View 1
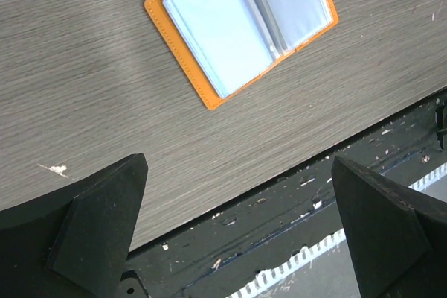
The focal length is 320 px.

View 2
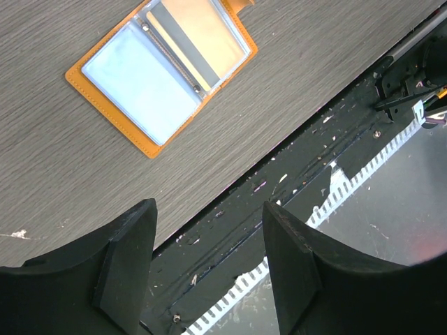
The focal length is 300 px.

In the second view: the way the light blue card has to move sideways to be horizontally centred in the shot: right.
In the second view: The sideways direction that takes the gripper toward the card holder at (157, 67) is left.
